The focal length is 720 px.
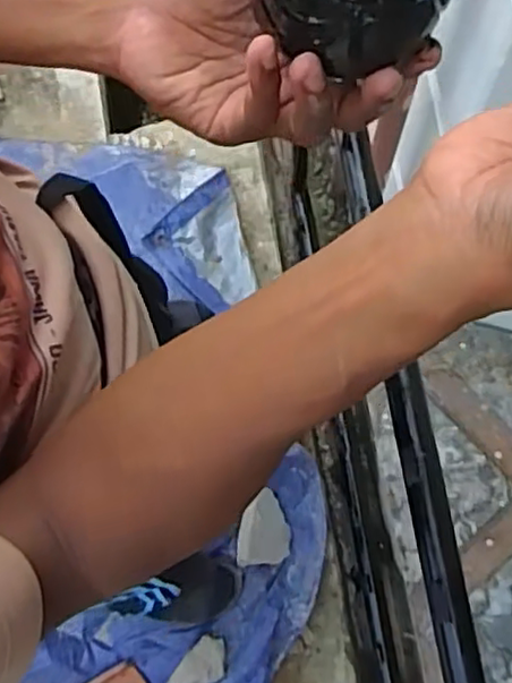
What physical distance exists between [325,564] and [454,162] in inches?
45.71

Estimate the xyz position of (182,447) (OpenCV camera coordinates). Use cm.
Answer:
(-3.0, 4.5, 30.0)

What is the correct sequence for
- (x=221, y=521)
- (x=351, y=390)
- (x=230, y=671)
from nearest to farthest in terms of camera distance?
(x=351, y=390)
(x=221, y=521)
(x=230, y=671)

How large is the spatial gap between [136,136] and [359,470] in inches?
34.79

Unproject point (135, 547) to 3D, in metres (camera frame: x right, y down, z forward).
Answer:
(-0.054, 0.093, 0.322)

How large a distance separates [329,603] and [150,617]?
1.050 feet

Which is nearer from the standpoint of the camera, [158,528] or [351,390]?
[351,390]

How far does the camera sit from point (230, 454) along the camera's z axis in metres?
0.29

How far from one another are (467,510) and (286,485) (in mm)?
335

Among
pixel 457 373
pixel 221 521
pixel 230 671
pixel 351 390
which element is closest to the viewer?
pixel 351 390

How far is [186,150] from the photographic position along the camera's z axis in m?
1.60

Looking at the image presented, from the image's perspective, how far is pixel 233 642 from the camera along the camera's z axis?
124.8cm

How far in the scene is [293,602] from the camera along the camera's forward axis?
124.8 cm

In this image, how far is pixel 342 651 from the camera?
126.3 cm

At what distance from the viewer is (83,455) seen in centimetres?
31.7

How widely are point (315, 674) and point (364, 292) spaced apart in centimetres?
117.1

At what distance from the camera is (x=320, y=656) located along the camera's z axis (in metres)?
1.25

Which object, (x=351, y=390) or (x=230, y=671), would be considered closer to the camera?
(x=351, y=390)

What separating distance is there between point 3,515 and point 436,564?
0.46 metres

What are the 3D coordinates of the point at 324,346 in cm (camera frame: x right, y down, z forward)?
(2.5, 0.2, 26.1)

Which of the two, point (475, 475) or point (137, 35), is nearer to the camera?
point (137, 35)

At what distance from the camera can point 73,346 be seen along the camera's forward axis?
1.362 ft

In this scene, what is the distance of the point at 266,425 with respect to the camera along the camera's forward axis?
283mm
